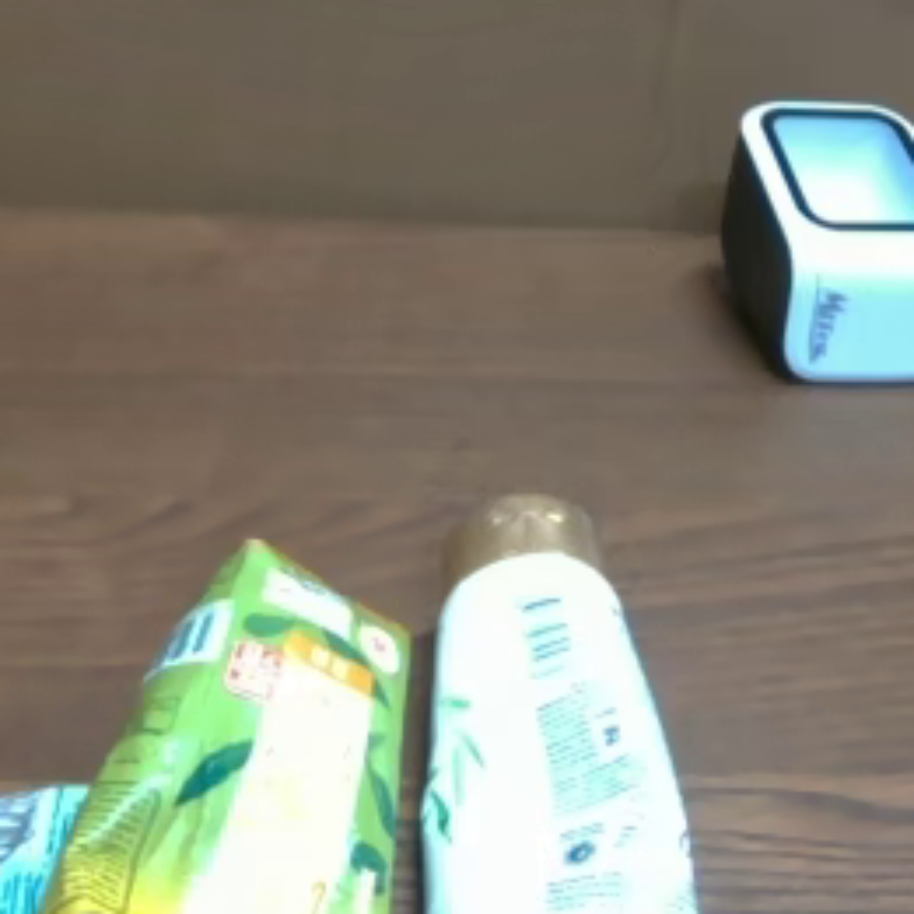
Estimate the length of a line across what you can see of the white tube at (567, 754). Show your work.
Physical size: about 5.7 cm
Opposite edges: (432, 754), (667, 754)
Apparent size = 667 - 432 = 235 px
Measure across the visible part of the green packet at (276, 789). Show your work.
Physical size: about 6.5 cm
Opposite edges: (100, 775), (396, 800)
Apparent size = sqrt((396 - 100)^2 + (800 - 775)^2) = 297 px
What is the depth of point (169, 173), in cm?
61.9
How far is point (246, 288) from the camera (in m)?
0.545
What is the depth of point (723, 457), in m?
0.446
